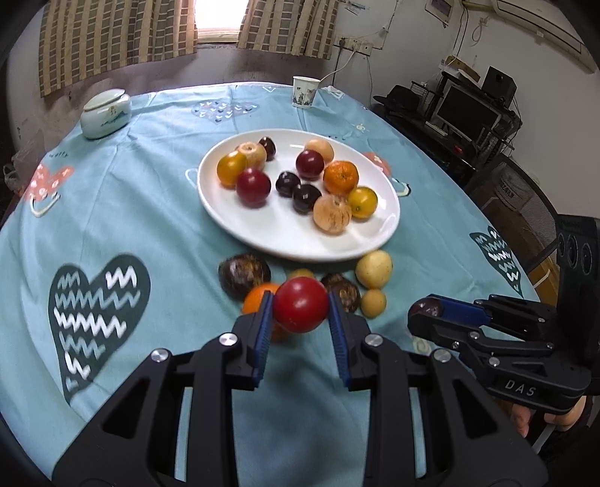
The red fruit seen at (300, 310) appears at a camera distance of 10.5 centimeters.
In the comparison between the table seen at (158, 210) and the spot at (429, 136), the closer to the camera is the table seen at (158, 210).
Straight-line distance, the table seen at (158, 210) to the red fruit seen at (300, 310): 22.2 centimeters.
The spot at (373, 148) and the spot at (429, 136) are 77.1 centimeters apart.
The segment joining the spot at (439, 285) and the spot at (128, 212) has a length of 39.2 centimeters.
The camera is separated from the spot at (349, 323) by 9.3 centimeters.
